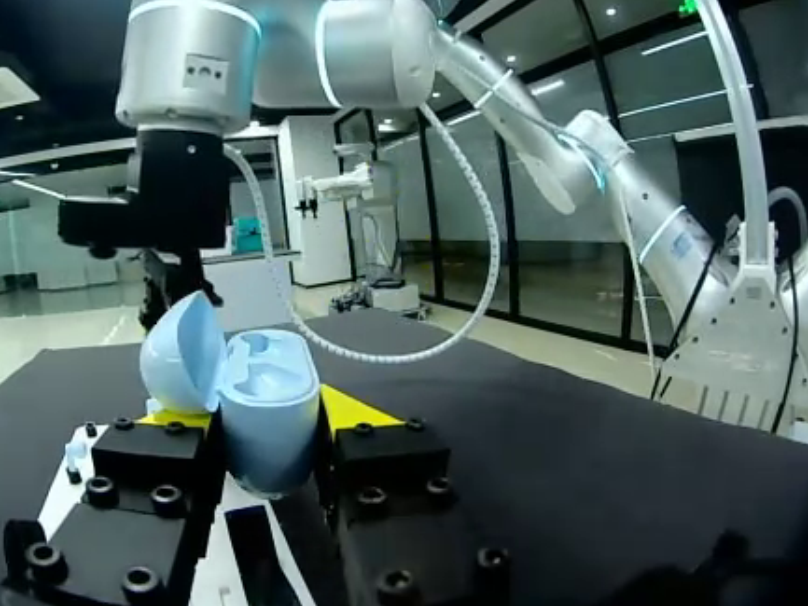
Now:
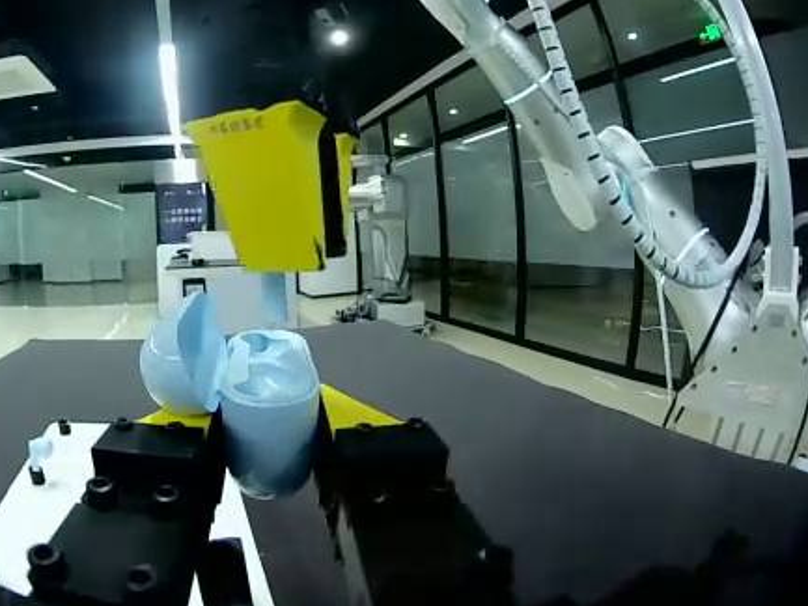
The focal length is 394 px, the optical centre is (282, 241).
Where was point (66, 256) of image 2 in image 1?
[60, 263]
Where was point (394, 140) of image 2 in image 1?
[379, 126]
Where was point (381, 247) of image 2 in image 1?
[372, 233]
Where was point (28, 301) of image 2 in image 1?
[26, 310]
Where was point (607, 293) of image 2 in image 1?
[599, 266]
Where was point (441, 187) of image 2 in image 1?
[428, 170]
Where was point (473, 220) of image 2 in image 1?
[461, 202]
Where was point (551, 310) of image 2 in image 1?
[545, 285]
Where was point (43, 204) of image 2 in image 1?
[34, 212]
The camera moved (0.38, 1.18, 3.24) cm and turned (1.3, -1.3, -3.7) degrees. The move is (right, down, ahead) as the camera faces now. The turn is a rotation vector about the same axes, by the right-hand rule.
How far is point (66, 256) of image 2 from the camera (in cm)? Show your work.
Same point in image 1: (60, 263)
Lens distortion: too large to triangulate
Estimated depth ≈ 440.8 cm
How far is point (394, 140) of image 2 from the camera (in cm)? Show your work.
Same point in image 1: (379, 126)
Lens distortion: small
Without the rotation = (379, 126) rotated by (-1.3, 1.3, 3.7) degrees = (395, 142)
Disparity in y = 142 - 140 = 2 px, too small to triangulate
Estimated depth ≈ 387.5 cm
